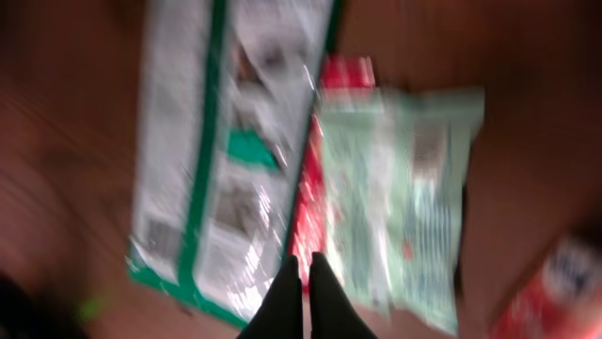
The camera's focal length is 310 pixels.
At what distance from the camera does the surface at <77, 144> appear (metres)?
0.274 metres.
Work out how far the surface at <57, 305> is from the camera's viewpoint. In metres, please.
0.317 metres.
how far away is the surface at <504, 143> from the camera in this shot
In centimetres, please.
16.7 centimetres.
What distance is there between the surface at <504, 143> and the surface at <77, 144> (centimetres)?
33.2 centimetres.
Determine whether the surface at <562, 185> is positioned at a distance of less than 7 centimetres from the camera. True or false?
False.
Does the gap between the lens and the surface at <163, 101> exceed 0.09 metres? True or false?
True.
